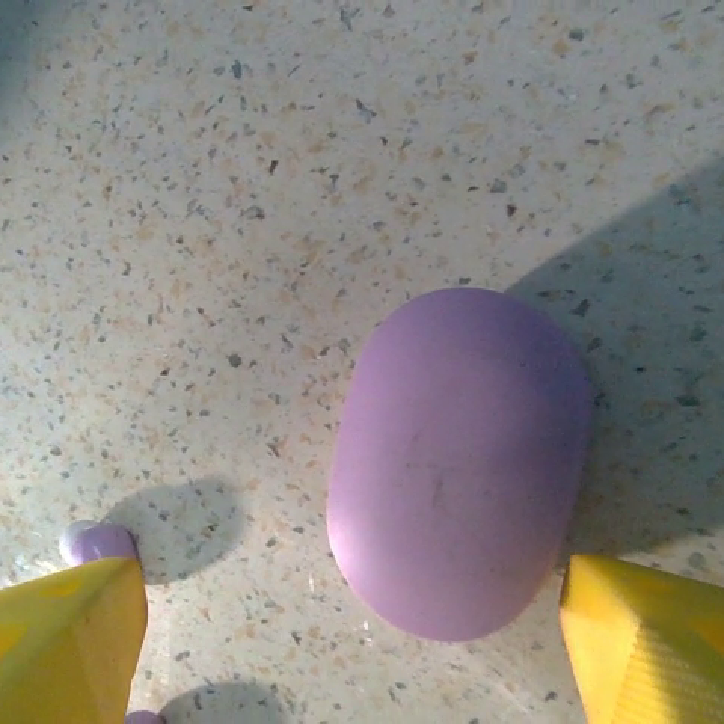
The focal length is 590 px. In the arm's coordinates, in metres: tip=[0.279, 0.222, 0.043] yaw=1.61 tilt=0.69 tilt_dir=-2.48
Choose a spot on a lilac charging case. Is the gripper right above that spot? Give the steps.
Lilac charging case: pixel (460, 460)
Where the gripper would land: (368, 577)
Offset right in the image ≈ 0.017 m
Offset up in the image ≈ 0.019 m
Image right, in the arm's axes = (cos(yaw), sin(yaw)) = (cos(1.61), sin(1.61)) = (-0.039, 0.999)
Image up, in the arm's axes = (-sin(yaw), cos(yaw)) = (-0.999, -0.039)
Move = offset right × image right + offset up × image up = 0.017 × (-0.039, 0.999) + 0.019 × (-0.999, -0.039) = (-0.020, 0.016) m
Target = tip + move = (0.279, 0.222) + (-0.020, 0.016) = (0.259, 0.238) m
Length of the move = √((-0.020)² + 0.016²) = 0.026 m
Lined up (within 0.02 m)? 0.026 ≥ 0.02, so no
